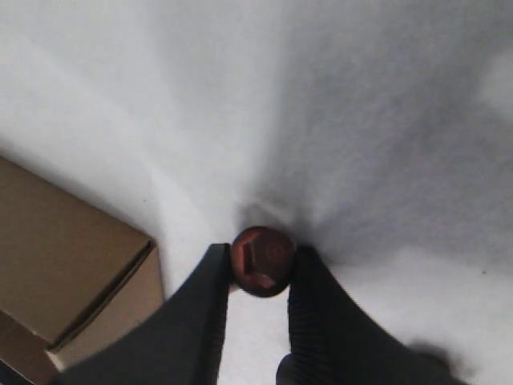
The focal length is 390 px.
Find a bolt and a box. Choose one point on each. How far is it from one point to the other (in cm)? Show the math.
Bolt: at (262, 260), depth ≈ 10.7 cm
Box: at (73, 257), depth ≈ 14.5 cm
Gap across the image ≈ 7.0 cm
Depth gap = 14.5 − 10.7 = 3.8 cm
Straight-line distance = √(gap across the image² + depth gap²) = √(7.0² + 3.8²) = 8.0 cm
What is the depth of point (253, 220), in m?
0.119
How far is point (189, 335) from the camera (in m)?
0.074
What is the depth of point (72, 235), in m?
0.151
